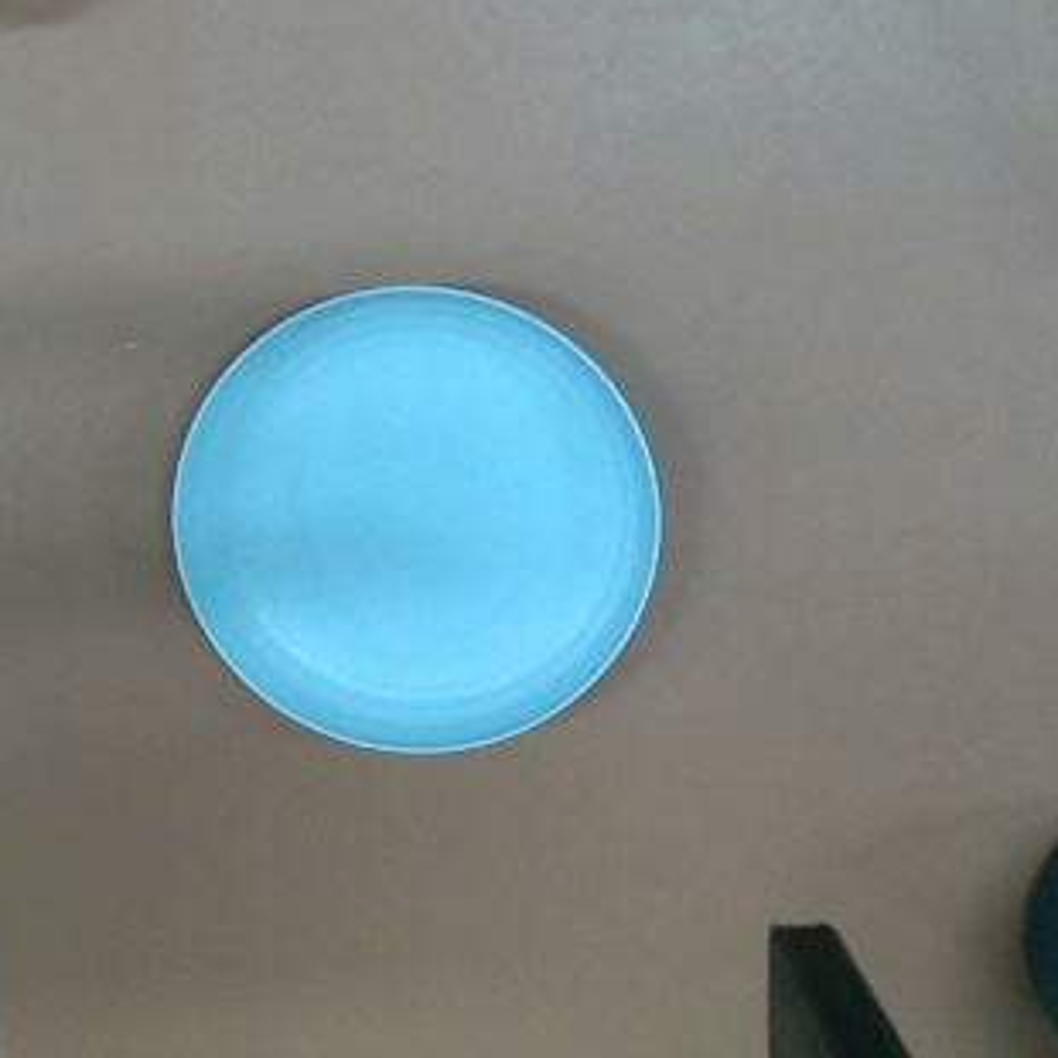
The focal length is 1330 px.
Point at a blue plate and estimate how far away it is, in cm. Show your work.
Location: (414, 520)
Opposite edges: (172, 520), (660, 520)
Span in pixels = 660 - 172 = 488 px
Real span ≈ 20.5 cm
Depth = focal length × real span / span in pixels = 1330 × 20.5 / 488 = 55.9 cm
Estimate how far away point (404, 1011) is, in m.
0.628
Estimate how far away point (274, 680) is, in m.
0.572
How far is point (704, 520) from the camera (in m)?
0.565
